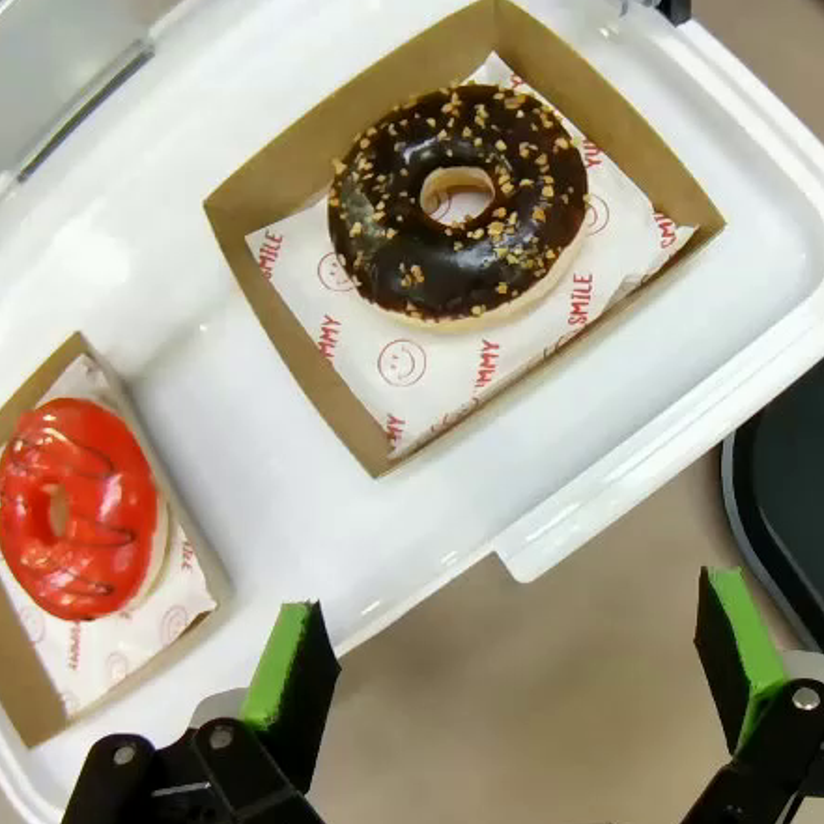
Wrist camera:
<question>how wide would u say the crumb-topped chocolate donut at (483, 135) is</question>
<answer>about 0.089 m</answer>
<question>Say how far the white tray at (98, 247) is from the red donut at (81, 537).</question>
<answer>about 0.146 m</answer>
